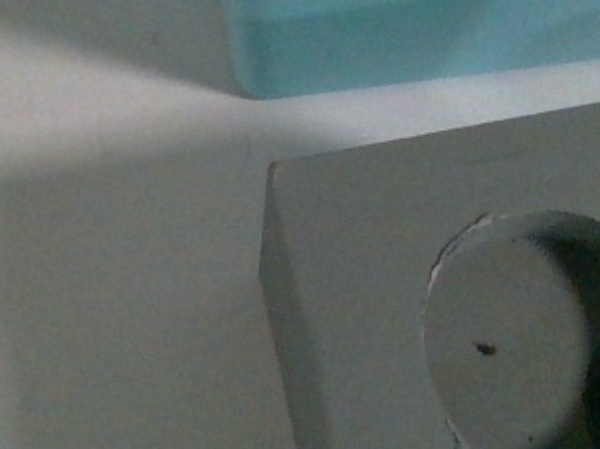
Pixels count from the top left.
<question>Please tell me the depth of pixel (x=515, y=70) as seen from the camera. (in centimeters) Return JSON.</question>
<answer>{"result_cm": 25.6}</answer>
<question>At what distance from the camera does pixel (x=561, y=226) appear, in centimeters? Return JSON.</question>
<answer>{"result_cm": 16.0}</answer>
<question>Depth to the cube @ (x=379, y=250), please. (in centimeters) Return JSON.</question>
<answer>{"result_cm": 14.9}</answer>
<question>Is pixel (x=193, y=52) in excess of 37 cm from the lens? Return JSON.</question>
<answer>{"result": false}</answer>
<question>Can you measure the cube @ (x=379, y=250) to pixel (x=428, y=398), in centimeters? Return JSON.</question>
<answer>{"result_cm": 2.7}</answer>
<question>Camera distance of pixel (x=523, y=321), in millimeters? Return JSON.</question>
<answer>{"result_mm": 161}</answer>
